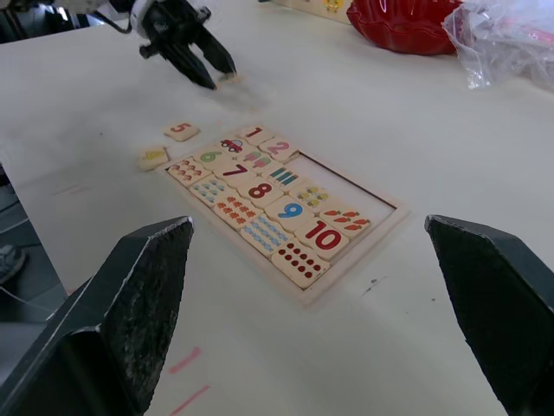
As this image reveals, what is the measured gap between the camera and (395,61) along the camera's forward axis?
498 mm

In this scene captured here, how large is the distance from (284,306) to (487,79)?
0.413 metres

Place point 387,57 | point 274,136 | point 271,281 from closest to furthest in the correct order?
1. point 271,281
2. point 274,136
3. point 387,57

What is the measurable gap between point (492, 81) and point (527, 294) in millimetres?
467

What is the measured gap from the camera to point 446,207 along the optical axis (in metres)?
0.278

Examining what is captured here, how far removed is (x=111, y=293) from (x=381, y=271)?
204mm

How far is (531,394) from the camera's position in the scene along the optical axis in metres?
0.063

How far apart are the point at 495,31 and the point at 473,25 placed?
3.6 cm

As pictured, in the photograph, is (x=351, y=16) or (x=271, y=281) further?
(x=351, y=16)

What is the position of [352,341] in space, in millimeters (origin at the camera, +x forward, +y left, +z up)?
(200, -45, -79)

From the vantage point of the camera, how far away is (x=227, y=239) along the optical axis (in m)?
0.259

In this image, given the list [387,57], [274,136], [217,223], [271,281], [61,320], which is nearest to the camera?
[61,320]

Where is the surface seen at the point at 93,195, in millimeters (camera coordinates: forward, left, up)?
(303, 164, 11)

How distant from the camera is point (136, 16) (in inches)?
14.85

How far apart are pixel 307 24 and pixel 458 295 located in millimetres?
662

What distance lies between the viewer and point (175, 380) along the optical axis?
7.36 inches

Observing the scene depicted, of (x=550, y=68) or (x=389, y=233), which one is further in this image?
(x=550, y=68)

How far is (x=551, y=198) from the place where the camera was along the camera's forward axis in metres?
0.282

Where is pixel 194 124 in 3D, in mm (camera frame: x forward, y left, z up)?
(387, 93, 94)

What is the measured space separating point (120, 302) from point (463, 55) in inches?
21.61

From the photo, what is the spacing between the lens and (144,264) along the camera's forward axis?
2.74 inches

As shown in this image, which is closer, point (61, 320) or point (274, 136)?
point (61, 320)

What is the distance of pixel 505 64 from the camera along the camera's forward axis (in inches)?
16.95
